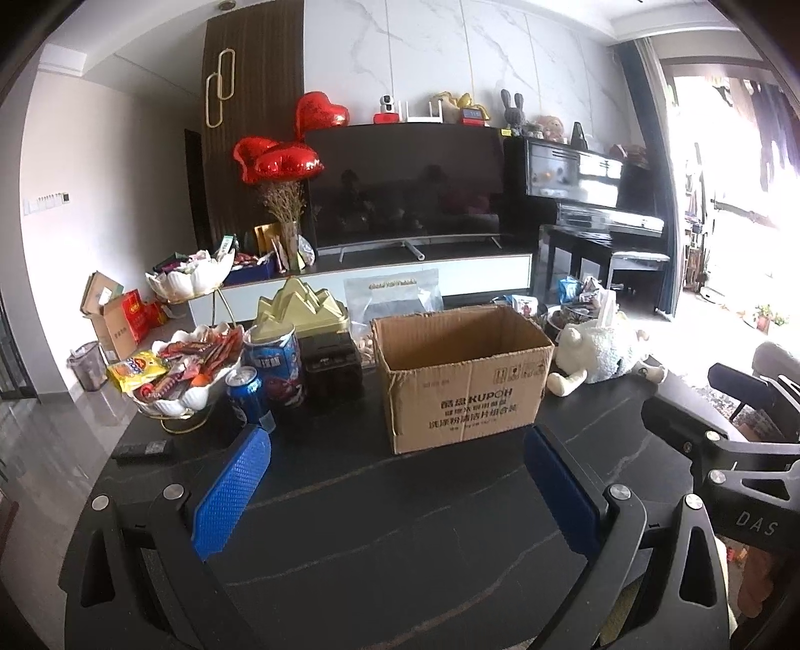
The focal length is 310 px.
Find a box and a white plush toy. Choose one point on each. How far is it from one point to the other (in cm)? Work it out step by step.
Box: at (465, 373), depth: about 36.8 cm
White plush toy: at (604, 348), depth: about 49.0 cm
Difference across the image: about 31.4 cm
Depth difference = 49.0 - 36.8 = 12.2 cm
Total distance = sqrt(difference across the image^2 + depth difference^2) = sqrt(31.4^2 + 12.2^2) = 33.7 cm
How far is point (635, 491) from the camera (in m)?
0.297
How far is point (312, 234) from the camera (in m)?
1.627
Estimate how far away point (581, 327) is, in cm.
55.4
